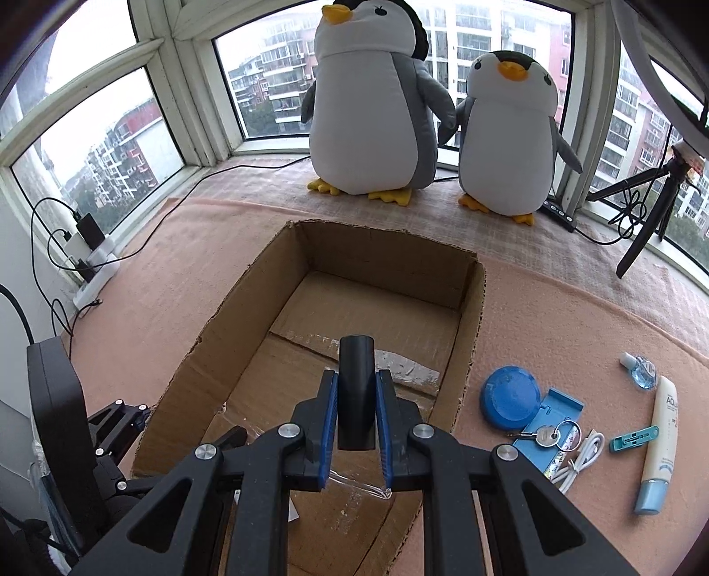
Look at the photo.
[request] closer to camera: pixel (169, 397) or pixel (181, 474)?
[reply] Pretty sure it's pixel (181, 474).
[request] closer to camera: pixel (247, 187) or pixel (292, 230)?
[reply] Pretty sure it's pixel (292, 230).
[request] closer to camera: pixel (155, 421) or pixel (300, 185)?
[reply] Pretty sure it's pixel (155, 421).
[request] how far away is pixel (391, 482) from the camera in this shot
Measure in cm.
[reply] Depth: 6.5 cm.
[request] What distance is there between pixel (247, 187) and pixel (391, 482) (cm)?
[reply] They're about 48.8 cm apart.
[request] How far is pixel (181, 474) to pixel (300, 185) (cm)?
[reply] Approximately 41.8 cm.
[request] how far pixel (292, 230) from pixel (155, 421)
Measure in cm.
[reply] My estimate is 19.3 cm.
